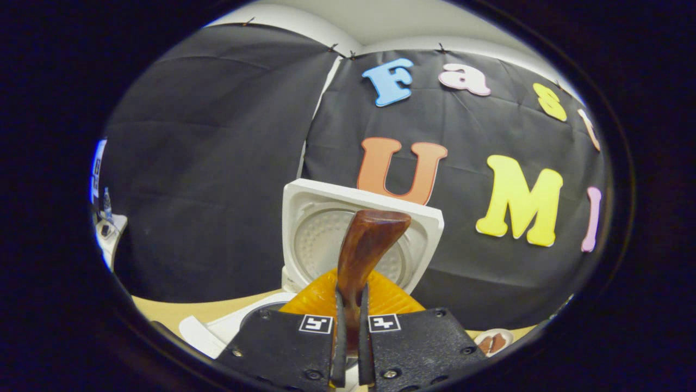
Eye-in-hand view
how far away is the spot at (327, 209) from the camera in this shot Estimated at 22.6 centimetres.
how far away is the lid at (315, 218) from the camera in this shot Estimated at 23.7 centimetres.
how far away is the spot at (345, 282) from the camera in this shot Estimated at 9.5 centimetres.
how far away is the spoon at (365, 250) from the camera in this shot Estimated at 8.7 centimetres.
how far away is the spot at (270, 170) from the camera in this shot Estimated at 65.8 centimetres.
